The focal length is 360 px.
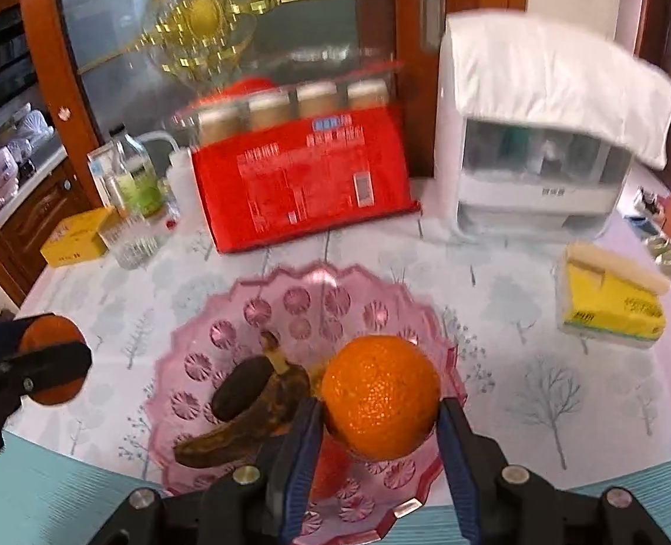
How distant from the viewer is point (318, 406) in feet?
0.365

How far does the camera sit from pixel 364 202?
48.5 cm

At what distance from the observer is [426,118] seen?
0.528 meters

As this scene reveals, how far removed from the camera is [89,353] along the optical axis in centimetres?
13.9

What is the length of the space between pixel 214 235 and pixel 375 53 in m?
0.379

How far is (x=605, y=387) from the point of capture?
290mm

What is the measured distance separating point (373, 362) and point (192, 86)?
0.643 m

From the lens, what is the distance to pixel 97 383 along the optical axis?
15.03 inches

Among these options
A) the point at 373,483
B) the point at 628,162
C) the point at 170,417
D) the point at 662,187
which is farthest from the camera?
the point at 662,187

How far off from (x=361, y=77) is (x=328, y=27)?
0.466ft

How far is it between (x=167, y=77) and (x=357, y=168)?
42.2 centimetres

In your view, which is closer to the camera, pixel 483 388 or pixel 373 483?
pixel 373 483

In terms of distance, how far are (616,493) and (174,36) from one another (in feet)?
2.347

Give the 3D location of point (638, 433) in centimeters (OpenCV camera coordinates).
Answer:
(31.1, 16.0, 24.4)

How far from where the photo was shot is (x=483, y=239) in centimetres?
46.3

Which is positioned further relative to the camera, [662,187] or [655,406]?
[662,187]

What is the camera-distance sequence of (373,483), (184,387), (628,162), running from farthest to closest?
(628,162) > (184,387) > (373,483)

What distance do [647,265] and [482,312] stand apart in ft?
1.028

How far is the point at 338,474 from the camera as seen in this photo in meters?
0.229

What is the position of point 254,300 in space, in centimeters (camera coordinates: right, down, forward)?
(-8.6, 2.8, 37.3)

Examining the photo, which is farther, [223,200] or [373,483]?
[223,200]

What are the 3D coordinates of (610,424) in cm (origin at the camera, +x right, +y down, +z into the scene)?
(27.8, 14.9, 26.1)

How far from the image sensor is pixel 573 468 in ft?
0.794
